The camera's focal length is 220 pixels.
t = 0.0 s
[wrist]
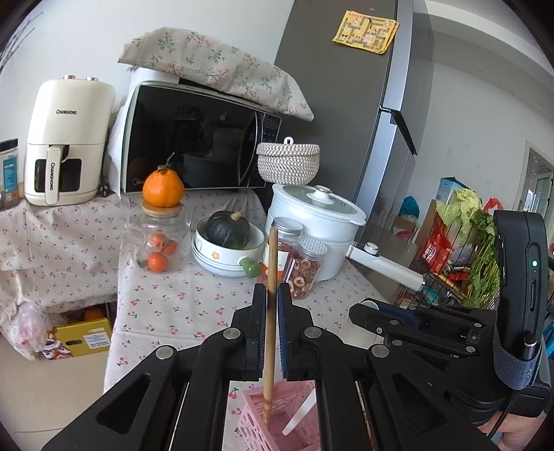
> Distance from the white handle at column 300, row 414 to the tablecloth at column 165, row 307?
26.9 cm
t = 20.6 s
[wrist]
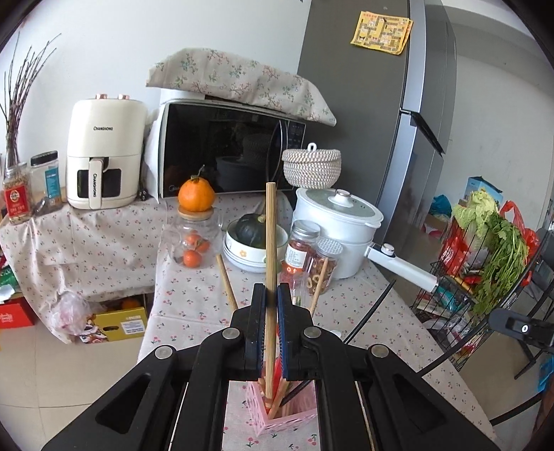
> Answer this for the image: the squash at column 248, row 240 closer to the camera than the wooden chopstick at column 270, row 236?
No
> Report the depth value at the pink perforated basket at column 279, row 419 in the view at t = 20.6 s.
14.3 cm
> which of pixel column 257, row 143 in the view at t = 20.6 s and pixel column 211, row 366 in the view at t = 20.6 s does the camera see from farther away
Pixel column 257, row 143 in the view at t = 20.6 s
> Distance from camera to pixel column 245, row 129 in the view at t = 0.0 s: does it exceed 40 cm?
Yes
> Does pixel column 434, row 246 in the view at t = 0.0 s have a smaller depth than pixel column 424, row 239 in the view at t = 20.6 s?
Yes
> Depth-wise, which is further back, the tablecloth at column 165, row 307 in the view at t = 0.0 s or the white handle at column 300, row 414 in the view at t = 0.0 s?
The tablecloth
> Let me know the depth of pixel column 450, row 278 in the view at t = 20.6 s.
46.0 cm
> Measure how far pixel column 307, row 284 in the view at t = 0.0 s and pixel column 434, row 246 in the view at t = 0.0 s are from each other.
39.9 cm
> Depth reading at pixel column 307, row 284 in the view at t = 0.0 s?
42.6 cm
